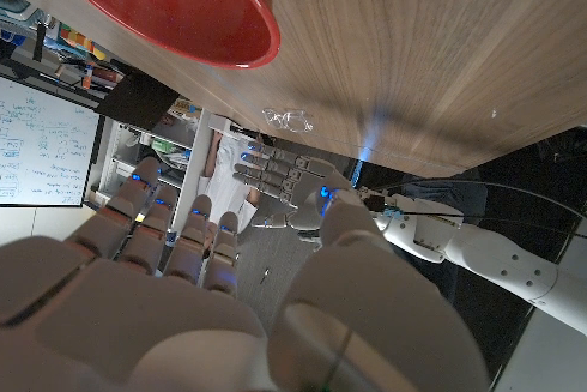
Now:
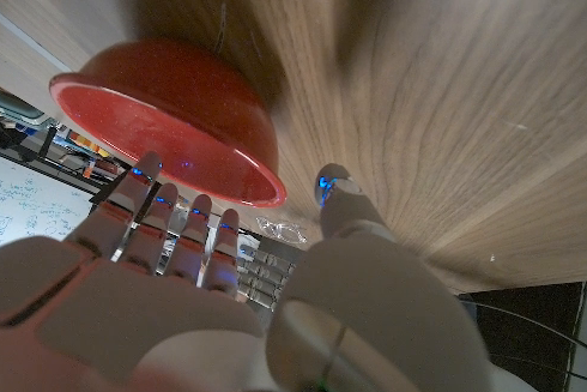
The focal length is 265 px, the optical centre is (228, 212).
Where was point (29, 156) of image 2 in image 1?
[23, 72]
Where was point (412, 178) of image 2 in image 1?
[413, 13]
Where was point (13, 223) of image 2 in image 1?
[26, 145]
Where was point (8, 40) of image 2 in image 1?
out of view
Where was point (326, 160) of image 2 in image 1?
[326, 6]
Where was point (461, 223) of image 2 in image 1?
[463, 70]
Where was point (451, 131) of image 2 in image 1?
out of view
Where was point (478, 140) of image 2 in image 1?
out of view
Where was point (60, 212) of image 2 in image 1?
[68, 132]
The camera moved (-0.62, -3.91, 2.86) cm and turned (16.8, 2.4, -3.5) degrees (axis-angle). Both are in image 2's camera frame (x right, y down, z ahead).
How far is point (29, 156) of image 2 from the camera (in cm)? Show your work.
Match in image 1: (23, 72)
Lens distortion: small, but non-square pixels can throw off triangulation
Depth by eye ≈ 170.8 cm
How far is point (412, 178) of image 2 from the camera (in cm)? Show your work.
Match in image 1: (413, 13)
Lens distortion: small, but non-square pixels can throw off triangulation
Depth by eye ≈ 19.7 cm
